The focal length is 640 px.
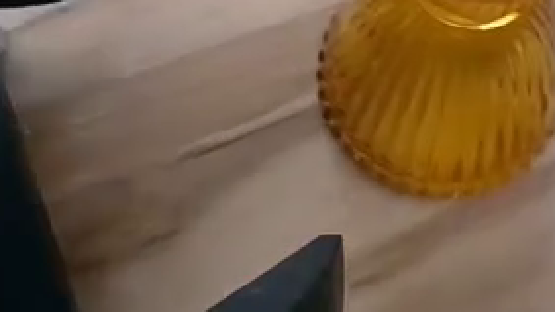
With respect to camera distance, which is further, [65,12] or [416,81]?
[65,12]

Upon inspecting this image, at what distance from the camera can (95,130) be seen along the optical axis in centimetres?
19.0

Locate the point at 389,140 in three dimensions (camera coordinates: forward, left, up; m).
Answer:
(0.162, -0.029, 0.004)

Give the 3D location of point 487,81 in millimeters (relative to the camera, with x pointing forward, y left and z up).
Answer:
(148, -51, 18)

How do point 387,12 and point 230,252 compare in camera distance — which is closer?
point 387,12

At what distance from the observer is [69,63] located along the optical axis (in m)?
0.195

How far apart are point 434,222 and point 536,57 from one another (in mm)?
52

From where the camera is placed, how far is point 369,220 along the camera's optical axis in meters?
0.174

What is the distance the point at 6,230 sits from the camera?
6.45 inches

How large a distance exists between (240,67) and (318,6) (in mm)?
29

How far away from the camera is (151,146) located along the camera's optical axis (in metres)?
0.187

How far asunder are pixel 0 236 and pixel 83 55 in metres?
0.057

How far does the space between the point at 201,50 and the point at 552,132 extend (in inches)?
4.05

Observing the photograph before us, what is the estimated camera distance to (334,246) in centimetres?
9.5

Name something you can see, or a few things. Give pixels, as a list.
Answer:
- amber cup (459, 2)

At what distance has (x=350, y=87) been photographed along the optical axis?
0.540 feet

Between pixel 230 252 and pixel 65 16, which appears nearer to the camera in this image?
pixel 230 252

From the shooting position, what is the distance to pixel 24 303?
15.9 cm
